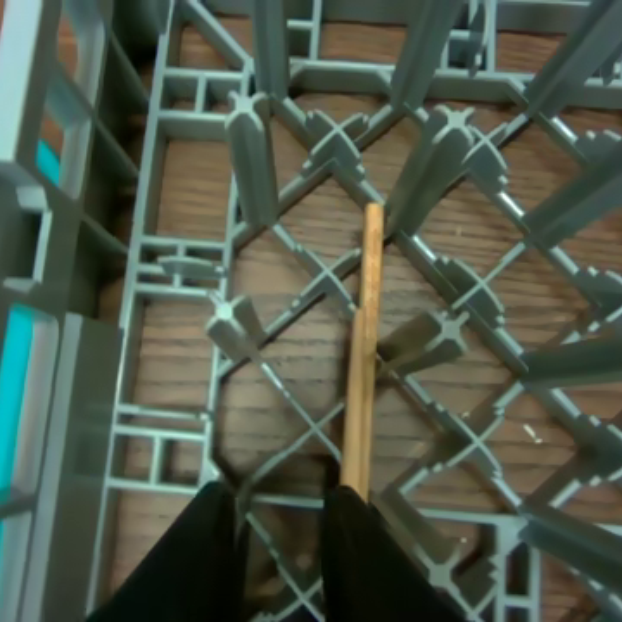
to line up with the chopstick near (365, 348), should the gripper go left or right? right
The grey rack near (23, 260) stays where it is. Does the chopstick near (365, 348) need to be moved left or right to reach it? left
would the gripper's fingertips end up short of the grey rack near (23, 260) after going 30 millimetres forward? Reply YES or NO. YES
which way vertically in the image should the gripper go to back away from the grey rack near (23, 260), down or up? down
